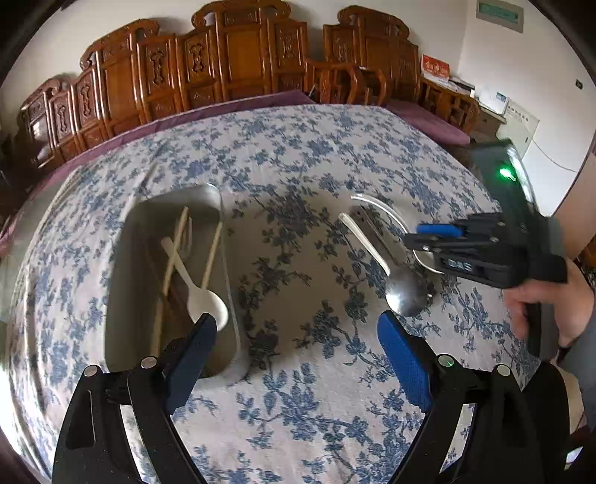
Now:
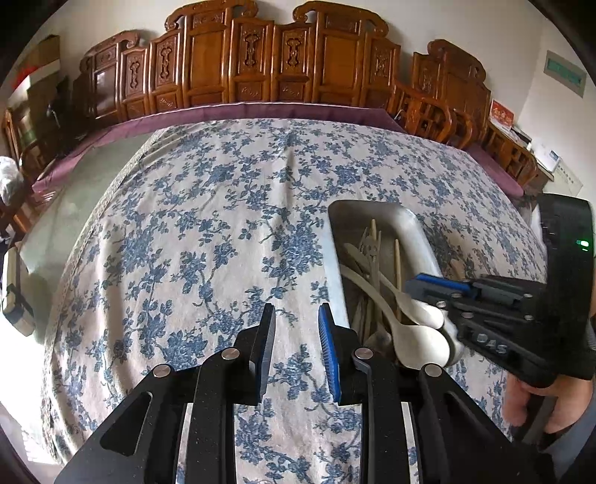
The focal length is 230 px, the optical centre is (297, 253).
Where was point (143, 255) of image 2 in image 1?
[45, 287]
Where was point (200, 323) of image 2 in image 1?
[66, 332]
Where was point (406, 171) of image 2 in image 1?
[274, 142]
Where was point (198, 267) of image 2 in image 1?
[68, 288]
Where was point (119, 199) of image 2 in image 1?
[37, 245]
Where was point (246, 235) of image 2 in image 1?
[97, 254]
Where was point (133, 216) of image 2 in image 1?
[42, 257]
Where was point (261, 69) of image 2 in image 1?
[170, 83]
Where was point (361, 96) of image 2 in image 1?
[273, 82]
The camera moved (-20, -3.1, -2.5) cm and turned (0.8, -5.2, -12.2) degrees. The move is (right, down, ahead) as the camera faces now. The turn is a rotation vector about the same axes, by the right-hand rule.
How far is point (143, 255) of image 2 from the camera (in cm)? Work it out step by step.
Match in image 1: (45, 287)
Lens distortion: too large to triangulate
Estimated depth: about 25.9 cm
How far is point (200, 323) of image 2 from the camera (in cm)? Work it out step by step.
Match in image 1: (66, 332)
Lens distortion: too large to triangulate
Estimated depth: about 21.8 cm
